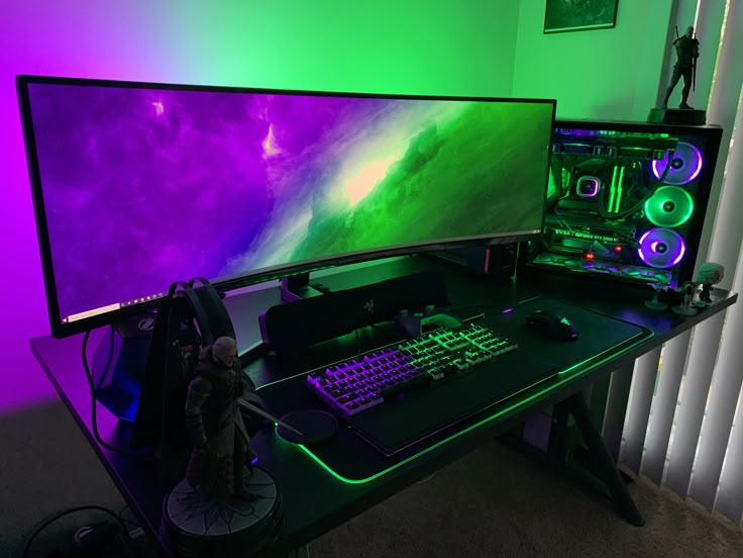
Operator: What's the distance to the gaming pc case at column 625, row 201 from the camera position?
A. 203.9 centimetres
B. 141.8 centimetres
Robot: A
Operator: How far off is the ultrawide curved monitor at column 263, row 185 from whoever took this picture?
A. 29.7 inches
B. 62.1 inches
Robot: B
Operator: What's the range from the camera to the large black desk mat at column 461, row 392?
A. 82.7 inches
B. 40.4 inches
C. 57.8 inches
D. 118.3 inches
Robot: C
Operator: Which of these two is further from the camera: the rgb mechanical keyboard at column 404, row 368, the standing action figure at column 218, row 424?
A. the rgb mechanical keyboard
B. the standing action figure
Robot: A
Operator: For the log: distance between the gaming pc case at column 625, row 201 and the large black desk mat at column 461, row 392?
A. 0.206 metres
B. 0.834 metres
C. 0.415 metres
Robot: B
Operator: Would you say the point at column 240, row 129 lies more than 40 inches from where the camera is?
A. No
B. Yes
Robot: B
